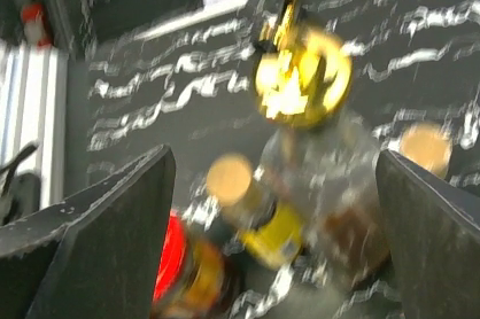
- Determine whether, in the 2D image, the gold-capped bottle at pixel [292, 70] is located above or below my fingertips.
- The gold-capped bottle at pixel [292, 70] appears above the fingertips in the 2D image.
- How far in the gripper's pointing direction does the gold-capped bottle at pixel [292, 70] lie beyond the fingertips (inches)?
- 0.7 in more.
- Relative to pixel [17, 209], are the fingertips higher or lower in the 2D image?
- The fingertips are higher in the 2D image.
